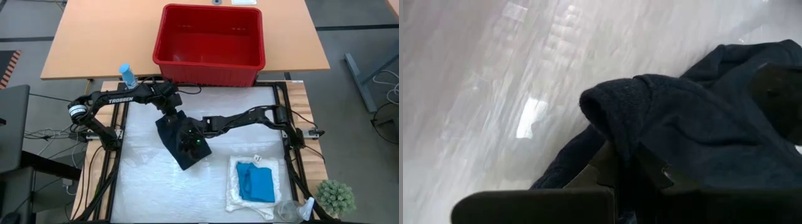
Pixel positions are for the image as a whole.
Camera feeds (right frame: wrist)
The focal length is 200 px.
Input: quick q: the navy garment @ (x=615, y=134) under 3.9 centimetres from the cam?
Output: no
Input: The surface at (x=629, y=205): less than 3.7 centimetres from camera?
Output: no
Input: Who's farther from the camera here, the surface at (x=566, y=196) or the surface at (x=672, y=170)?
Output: The surface at (x=672, y=170) sits farther back.
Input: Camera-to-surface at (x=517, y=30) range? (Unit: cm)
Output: Approximately 18.5 centimetres.
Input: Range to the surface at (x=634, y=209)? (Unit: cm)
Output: Approximately 8.5 centimetres.
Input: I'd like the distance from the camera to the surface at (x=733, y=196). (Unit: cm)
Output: Estimated at 3.5 centimetres.
